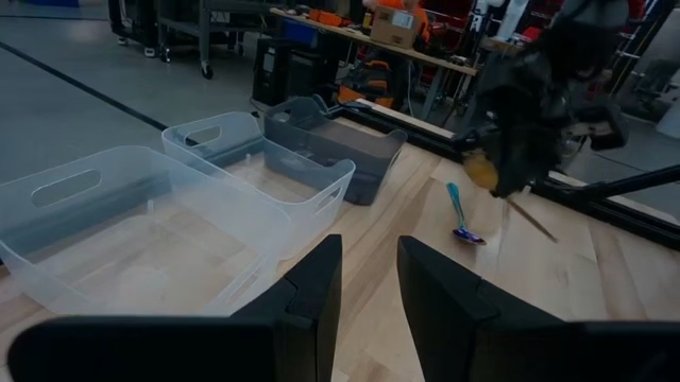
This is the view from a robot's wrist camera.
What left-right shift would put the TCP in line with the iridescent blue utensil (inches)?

6.0 inches right

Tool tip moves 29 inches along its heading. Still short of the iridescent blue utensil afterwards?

no

